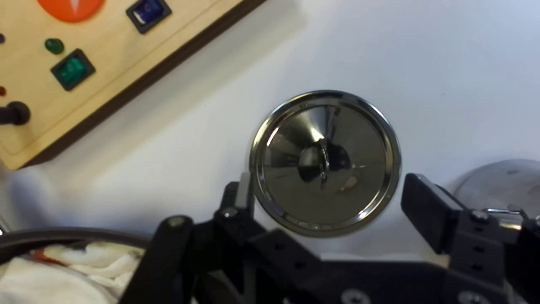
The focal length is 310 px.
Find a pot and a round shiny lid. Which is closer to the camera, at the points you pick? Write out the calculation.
Pot: pixel (501, 186), depth: about 17.4 cm
Round shiny lid: pixel (363, 186), depth: about 19.7 cm
Depths: 17.4 < 19.7
Closer: pot
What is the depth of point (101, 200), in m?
0.218
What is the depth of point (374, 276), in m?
0.090
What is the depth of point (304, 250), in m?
0.092
